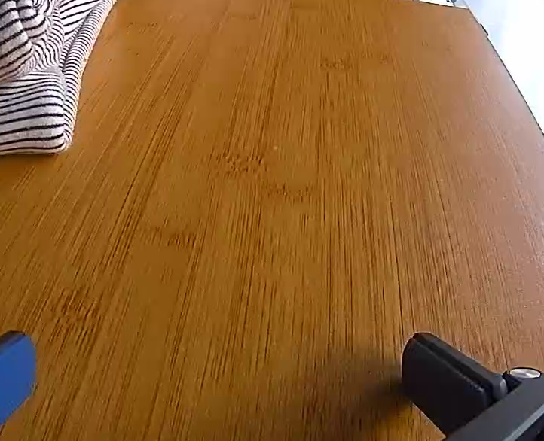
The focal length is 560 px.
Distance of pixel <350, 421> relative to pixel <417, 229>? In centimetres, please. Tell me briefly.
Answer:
A string stretched from pixel <417, 229> to pixel <350, 421> would measure 8.5 cm.
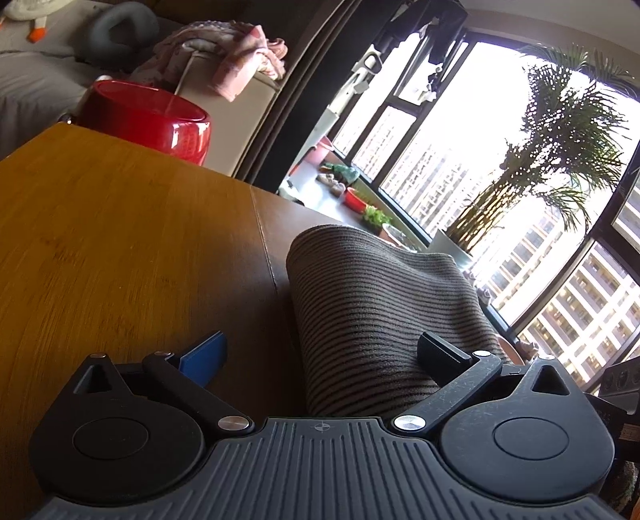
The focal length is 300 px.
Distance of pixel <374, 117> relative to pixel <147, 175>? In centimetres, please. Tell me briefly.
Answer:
A string stretched from pixel <147, 175> to pixel <374, 117> would measure 361.0 cm.
